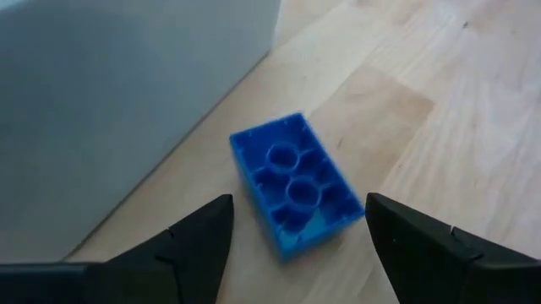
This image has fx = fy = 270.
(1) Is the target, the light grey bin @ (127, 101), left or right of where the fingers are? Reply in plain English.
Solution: Looks like left.
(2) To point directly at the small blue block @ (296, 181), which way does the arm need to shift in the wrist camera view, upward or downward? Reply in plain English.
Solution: Up, in its own frame.
